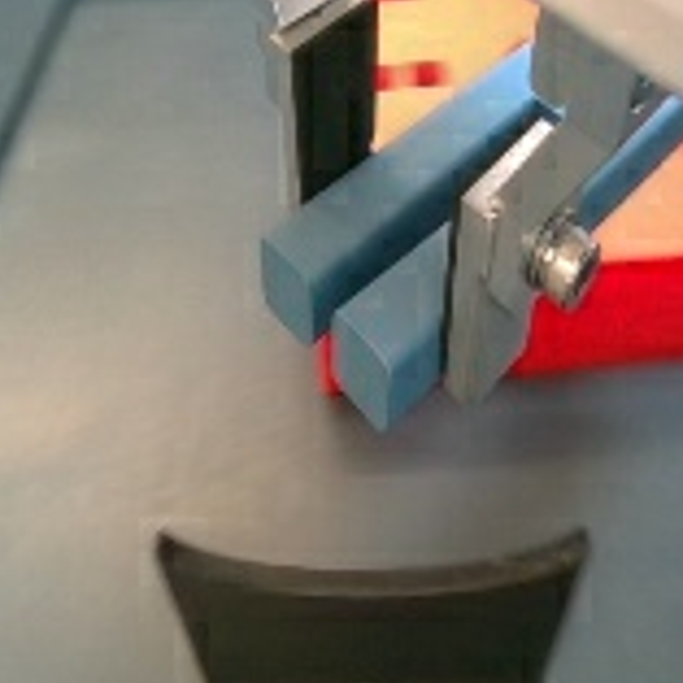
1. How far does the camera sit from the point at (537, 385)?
30.4 cm
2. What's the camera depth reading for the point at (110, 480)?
28.9 cm
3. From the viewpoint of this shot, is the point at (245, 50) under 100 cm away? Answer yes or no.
Yes
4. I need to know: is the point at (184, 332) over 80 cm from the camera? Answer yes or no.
No
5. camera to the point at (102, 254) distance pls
36.4 cm
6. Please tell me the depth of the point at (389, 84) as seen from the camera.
34.3 cm
